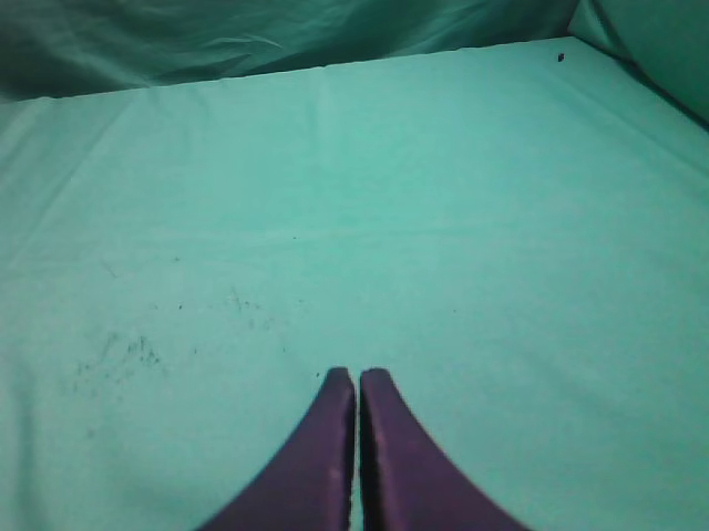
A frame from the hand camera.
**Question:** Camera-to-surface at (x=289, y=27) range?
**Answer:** Somewhere near 66.4 centimetres.

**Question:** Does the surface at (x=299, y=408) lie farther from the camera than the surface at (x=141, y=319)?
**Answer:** no

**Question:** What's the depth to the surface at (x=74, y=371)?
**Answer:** That's 31.4 centimetres.

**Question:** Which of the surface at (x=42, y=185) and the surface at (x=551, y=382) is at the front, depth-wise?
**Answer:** Going with the surface at (x=551, y=382).

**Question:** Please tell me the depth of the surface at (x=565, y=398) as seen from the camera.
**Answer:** The surface at (x=565, y=398) sits about 26.0 centimetres away.

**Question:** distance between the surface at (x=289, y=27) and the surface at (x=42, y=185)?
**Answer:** Estimated: 33.6 centimetres.

